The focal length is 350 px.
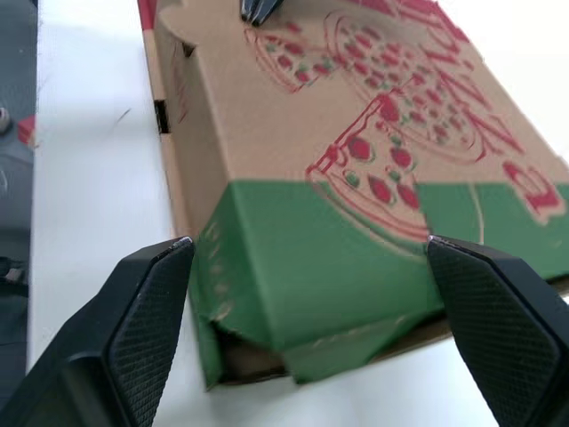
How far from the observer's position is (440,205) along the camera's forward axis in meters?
0.122

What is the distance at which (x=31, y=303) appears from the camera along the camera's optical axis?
0.522 ft

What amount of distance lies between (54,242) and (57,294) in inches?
1.09

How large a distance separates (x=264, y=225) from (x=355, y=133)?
2.25 inches

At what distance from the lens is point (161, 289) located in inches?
3.01

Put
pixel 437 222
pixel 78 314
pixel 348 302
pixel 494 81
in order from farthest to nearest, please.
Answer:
pixel 494 81 → pixel 437 222 → pixel 348 302 → pixel 78 314

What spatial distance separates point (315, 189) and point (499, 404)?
6.6 centimetres

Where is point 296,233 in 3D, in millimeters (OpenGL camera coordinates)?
(3, -5, -91)

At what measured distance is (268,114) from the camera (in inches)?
4.47

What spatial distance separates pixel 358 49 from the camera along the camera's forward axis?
163 mm

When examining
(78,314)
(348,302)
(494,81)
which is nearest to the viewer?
(78,314)

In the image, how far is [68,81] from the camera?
0.223 meters

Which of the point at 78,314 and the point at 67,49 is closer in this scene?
the point at 78,314

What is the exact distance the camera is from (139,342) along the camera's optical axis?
0.215ft

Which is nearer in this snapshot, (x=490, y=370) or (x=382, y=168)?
(x=490, y=370)

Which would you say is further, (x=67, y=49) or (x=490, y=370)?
(x=67, y=49)

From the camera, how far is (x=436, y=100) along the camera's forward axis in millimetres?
168

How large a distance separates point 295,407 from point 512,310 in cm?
12.3

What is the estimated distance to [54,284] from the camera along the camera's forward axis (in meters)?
0.165

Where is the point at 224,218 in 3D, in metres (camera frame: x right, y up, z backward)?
(-0.017, -0.001, -0.096)

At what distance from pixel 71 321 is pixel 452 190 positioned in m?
0.124

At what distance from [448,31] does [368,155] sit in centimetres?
16.4

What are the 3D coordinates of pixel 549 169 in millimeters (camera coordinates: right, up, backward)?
(132, 23, -174)
